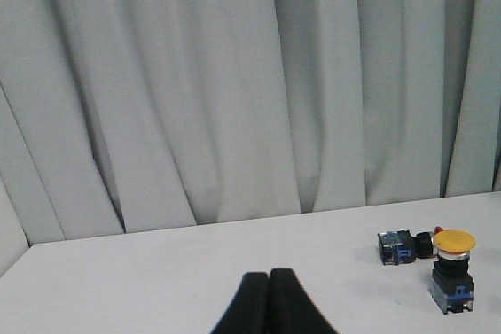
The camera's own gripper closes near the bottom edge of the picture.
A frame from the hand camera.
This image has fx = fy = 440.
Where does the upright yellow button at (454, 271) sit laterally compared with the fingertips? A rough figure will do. 17 cm right
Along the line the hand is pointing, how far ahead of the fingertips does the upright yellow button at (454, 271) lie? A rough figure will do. 26 cm
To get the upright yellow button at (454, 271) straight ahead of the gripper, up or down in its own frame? down
